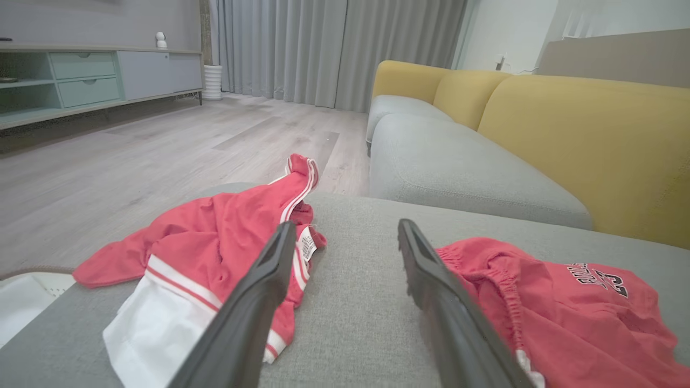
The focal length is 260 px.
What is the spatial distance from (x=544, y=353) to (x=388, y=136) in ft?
3.409

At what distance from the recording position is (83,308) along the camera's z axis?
0.230 m

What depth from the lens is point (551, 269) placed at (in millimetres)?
295

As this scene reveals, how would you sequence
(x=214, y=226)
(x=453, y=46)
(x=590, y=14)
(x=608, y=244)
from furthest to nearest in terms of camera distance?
1. (x=453, y=46)
2. (x=590, y=14)
3. (x=608, y=244)
4. (x=214, y=226)

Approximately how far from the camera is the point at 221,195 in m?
0.328

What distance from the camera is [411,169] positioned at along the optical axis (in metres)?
0.747

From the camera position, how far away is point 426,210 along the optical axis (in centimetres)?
46.6

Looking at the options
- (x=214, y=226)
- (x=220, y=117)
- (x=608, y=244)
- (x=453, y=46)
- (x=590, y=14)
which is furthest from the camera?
(x=453, y=46)

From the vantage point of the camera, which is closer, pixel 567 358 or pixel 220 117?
pixel 567 358

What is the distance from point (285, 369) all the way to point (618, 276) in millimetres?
380

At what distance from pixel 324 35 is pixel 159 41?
1878mm

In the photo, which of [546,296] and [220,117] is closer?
[546,296]

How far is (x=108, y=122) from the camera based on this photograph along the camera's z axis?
73.36 inches

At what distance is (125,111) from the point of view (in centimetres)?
215.5

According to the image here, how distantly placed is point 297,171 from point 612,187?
86.4cm

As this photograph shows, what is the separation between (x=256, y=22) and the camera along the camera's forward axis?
3324 mm

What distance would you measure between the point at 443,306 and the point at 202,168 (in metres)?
1.534

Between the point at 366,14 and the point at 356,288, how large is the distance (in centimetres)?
384.7

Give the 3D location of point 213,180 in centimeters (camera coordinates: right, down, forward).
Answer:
(-63.4, -12.3, 127.0)

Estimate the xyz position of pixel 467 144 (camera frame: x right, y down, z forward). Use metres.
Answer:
(0.489, -0.247, 1.043)

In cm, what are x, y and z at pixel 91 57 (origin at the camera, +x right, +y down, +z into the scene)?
(-154.4, -90.8, 151.6)

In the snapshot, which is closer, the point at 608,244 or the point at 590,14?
the point at 608,244

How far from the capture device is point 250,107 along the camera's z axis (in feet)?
9.747
